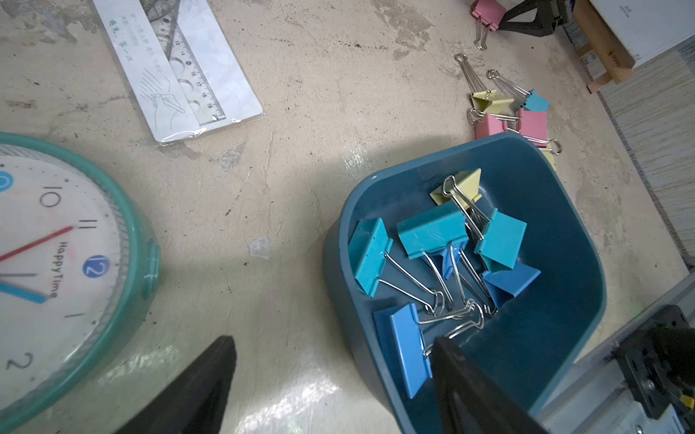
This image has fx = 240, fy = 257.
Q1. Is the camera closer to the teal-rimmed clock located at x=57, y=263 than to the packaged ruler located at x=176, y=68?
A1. yep

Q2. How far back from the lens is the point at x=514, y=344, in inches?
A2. 8.1 in

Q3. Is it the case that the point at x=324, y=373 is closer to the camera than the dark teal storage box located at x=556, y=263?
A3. yep

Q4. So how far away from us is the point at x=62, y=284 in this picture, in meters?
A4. 0.104 m

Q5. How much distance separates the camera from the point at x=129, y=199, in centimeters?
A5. 13.2 cm

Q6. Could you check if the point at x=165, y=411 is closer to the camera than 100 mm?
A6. yep

